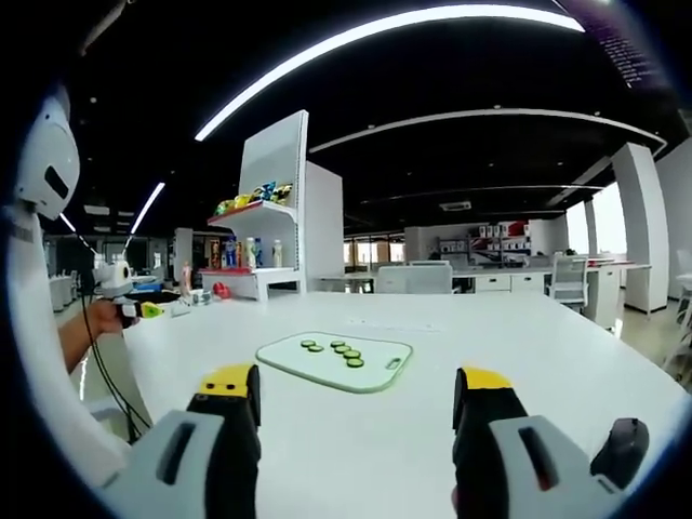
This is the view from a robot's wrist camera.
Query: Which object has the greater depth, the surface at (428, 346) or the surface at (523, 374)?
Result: surface at (428, 346)
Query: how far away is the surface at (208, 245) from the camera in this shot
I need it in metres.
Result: 5.96
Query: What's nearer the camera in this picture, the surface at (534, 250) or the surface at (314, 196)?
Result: surface at (314, 196)
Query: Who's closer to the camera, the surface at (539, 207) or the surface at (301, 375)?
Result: surface at (301, 375)
